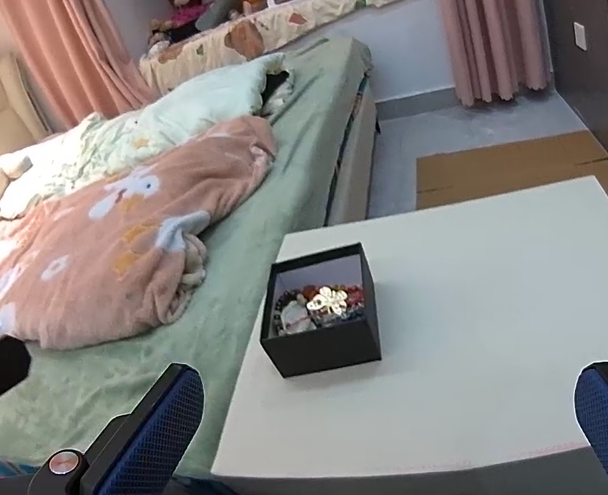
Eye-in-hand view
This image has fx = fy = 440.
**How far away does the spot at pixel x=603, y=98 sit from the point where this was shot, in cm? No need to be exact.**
112 cm.

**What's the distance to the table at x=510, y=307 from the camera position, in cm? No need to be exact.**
39 cm.

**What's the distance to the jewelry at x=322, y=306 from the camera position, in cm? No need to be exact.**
45 cm.

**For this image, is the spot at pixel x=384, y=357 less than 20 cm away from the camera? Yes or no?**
No.

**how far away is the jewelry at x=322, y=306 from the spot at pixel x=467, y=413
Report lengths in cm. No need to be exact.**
18 cm.

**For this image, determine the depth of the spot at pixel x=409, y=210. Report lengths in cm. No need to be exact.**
136 cm.

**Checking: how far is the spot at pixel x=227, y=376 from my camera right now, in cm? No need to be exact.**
47 cm.

